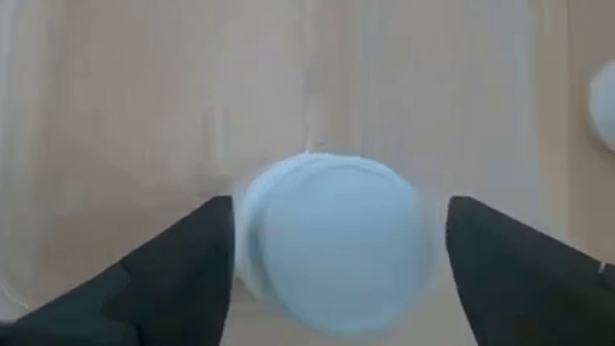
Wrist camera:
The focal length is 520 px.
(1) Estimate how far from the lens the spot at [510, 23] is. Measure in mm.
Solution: 194
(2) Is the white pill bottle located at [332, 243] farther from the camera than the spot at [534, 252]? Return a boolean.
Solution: true
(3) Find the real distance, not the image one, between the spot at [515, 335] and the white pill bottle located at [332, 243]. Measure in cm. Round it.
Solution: 4
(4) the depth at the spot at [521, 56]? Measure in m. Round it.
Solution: 0.19
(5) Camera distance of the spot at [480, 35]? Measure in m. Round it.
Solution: 0.19
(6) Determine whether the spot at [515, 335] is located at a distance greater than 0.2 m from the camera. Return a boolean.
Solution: false
